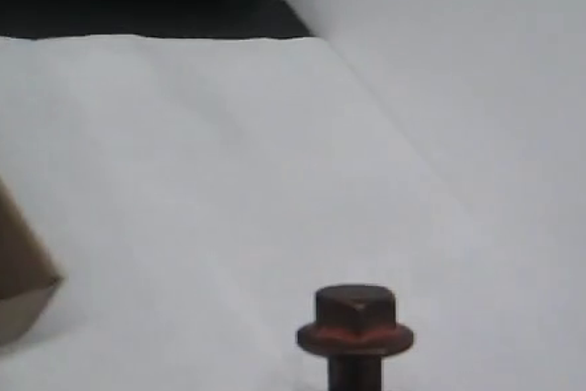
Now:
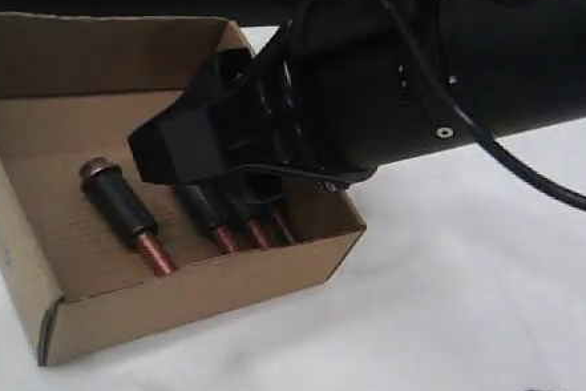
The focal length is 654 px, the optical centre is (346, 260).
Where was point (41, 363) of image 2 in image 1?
out of view
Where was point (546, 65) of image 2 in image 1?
moved
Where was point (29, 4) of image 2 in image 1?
out of view
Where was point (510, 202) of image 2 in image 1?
[234, 235]
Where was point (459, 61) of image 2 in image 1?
moved
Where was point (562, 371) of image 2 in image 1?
out of view
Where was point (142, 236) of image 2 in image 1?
out of view
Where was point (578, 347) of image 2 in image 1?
[295, 375]
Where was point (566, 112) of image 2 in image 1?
moved
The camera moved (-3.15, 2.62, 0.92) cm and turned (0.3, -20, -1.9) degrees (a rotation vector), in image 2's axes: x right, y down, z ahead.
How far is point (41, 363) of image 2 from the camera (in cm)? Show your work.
Match in image 1: out of view, so can't triangulate
Depth: about 27.2 cm
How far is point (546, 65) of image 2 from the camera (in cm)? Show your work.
Match in image 1: it moved, so can't triangulate
Depth: about 20.8 cm
